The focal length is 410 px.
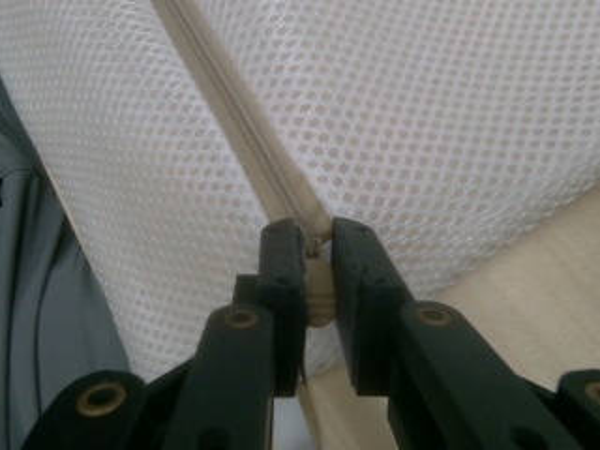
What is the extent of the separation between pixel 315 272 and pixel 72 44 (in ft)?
0.47

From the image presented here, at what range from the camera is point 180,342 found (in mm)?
111

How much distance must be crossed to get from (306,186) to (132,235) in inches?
2.32

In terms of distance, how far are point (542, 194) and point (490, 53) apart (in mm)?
61

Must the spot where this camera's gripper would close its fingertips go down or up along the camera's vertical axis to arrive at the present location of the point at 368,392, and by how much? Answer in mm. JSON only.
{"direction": "down", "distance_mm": 26}

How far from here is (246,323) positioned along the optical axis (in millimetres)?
68

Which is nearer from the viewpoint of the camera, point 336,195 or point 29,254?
point 336,195

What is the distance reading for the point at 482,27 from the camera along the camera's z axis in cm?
16.8

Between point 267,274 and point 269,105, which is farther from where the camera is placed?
point 269,105

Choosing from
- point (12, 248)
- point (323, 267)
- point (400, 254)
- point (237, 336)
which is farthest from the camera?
point (12, 248)

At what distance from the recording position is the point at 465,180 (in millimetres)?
133

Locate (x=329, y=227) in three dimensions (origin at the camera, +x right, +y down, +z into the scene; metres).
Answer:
(0.008, 0.001, 0.110)

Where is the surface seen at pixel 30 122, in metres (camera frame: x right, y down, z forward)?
(-0.118, -0.045, 0.171)

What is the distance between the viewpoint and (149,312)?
0.12 meters

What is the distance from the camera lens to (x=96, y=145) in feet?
0.49

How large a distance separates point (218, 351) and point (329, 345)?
1.94 inches

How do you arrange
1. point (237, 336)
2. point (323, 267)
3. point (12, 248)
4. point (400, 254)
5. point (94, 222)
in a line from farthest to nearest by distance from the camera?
point (12, 248) > point (94, 222) > point (400, 254) > point (323, 267) > point (237, 336)

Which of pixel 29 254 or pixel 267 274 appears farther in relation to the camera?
pixel 29 254

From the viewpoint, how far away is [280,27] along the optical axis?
0.478ft

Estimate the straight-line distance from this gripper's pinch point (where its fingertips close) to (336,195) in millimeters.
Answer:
17

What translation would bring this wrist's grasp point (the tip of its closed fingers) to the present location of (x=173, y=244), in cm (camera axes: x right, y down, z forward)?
(-3.9, -0.1, 0.4)

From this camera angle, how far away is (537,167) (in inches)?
5.77

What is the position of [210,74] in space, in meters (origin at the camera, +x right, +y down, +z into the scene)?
(-0.033, -0.056, 0.150)

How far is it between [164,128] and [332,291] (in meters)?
0.08

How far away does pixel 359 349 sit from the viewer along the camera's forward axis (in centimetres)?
7.7

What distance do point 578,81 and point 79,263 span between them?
0.25 m

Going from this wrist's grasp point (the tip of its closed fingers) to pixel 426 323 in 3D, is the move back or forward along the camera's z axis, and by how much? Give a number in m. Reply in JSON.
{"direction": "back", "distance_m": 0.045}
